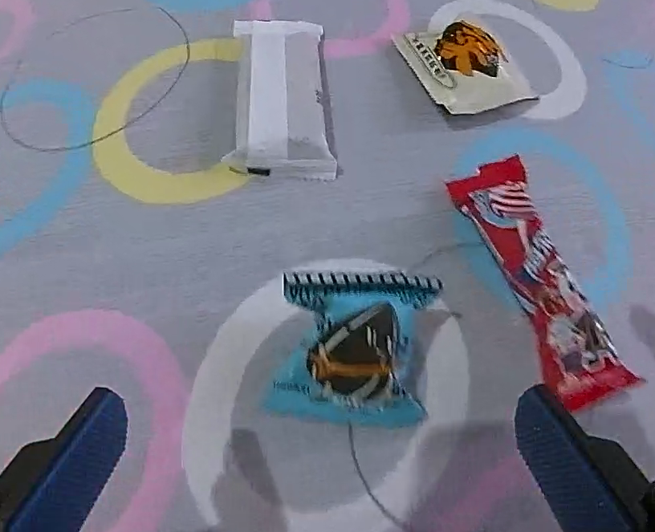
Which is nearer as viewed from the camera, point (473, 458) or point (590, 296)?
point (473, 458)

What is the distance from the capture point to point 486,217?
0.196 metres

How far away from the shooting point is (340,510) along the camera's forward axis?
15.2 centimetres

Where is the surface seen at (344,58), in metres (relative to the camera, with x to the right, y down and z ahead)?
(0.010, -0.111, 0.248)

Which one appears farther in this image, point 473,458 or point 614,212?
point 614,212

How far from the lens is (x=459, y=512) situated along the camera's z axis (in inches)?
6.05

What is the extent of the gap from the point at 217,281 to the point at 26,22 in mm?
232

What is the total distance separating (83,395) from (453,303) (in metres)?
0.146

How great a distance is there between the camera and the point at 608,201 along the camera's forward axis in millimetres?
224

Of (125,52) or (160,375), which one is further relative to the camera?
(125,52)

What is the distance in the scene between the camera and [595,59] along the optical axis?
0.277 m

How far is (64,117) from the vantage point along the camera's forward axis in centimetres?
21.5

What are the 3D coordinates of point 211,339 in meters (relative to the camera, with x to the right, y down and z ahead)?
(-0.042, 0.027, 0.176)

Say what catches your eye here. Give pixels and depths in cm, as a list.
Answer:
- blue wrapper (348, 346): 15.1 cm
- red wrapper (547, 287): 17.0 cm
- white wrapper (281, 103): 21.2 cm

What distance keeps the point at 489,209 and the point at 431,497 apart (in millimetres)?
116

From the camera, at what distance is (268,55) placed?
22.7 centimetres

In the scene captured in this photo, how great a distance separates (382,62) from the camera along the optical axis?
0.820 ft

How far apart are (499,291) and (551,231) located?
4.5cm
